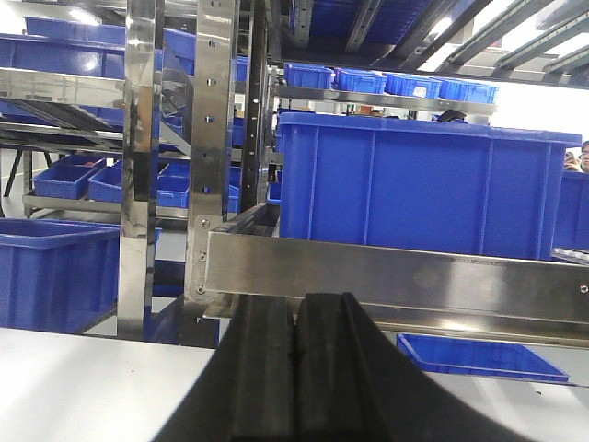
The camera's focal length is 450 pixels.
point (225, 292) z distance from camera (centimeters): 54.7
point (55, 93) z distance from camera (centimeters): 61.1
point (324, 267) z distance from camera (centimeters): 54.1
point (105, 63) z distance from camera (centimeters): 92.8
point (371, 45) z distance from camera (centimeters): 151.4
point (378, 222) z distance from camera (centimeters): 55.6
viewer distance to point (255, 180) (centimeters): 127.2
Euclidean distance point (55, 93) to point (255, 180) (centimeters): 69.9
